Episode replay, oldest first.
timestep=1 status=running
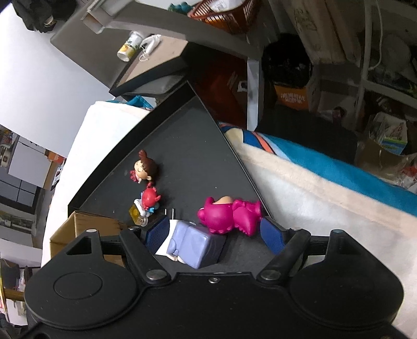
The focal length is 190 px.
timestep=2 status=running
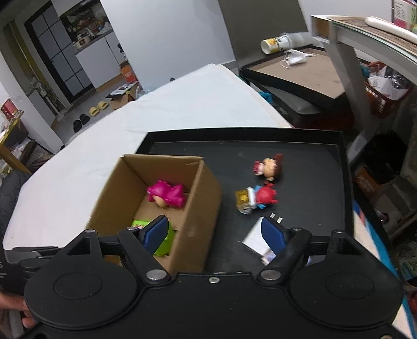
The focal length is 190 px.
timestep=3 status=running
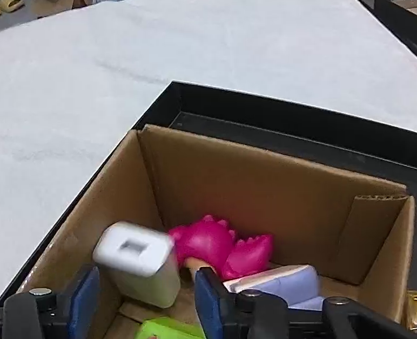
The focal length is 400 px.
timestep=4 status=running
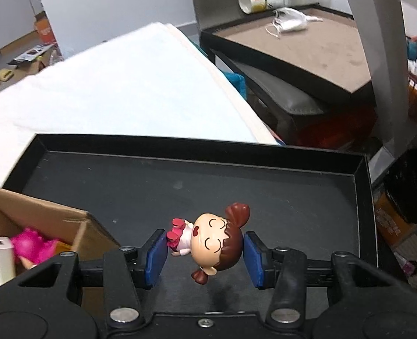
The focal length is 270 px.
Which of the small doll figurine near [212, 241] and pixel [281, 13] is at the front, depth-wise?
small doll figurine near [212, 241]
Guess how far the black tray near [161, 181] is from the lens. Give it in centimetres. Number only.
28.8
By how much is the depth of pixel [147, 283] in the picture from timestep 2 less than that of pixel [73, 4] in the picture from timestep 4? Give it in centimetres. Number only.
106.8
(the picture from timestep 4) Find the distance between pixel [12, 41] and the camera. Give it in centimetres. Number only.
188.9
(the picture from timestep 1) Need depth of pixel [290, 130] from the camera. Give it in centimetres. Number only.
48.1
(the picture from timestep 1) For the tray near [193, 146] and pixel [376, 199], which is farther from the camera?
tray near [193, 146]
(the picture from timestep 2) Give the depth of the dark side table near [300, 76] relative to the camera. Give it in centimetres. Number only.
51.7
